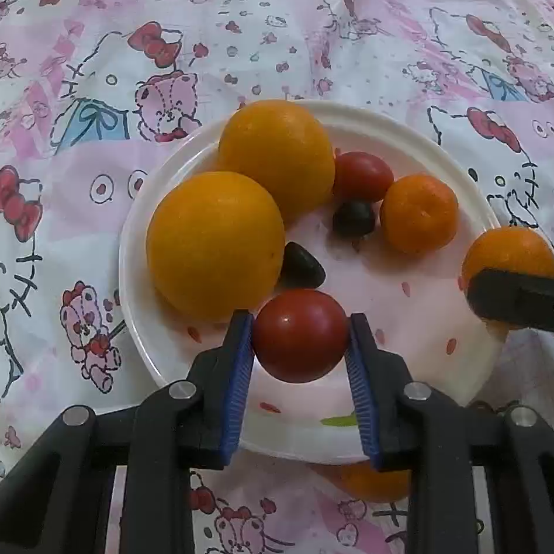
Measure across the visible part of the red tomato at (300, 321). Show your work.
Physical span ~ 3.0 cm
Edge pixels: (300, 288), (300, 383)
Span in the image = 383 - 288 = 95 px
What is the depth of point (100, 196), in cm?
17.6
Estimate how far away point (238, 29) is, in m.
0.239
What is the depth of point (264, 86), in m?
0.223
